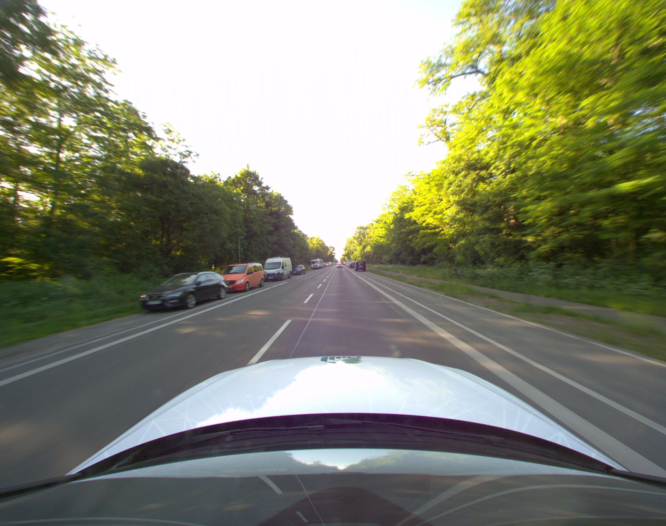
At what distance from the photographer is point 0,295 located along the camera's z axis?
9.83m

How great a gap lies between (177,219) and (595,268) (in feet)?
84.9

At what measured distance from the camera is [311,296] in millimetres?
11554

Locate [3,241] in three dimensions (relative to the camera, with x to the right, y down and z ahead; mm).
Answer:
(-19853, -1166, 14826)

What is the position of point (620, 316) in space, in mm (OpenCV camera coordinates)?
(7813, 1496, 6894)

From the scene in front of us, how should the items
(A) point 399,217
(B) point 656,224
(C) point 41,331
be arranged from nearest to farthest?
(C) point 41,331 < (B) point 656,224 < (A) point 399,217

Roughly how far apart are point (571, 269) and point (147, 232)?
27614 mm

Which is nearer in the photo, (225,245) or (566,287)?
(566,287)

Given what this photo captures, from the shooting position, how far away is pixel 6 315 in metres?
8.86

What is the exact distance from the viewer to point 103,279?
594 inches

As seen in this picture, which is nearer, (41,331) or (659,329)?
(659,329)

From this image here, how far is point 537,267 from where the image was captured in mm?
13000

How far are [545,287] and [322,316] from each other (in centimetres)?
1033

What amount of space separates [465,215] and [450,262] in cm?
736

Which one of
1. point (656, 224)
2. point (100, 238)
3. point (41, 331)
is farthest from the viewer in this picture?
point (100, 238)

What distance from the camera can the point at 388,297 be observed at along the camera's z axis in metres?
10.8

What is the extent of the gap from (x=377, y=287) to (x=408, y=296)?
461 cm

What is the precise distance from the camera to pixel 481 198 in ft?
54.8

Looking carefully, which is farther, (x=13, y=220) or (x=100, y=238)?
(x=100, y=238)

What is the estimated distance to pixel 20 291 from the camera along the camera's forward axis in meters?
10.5

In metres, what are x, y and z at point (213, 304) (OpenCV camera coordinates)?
(-5.39, 1.83, 10.81)

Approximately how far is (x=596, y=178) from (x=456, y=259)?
13.3 meters

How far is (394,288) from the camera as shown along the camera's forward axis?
14883 millimetres
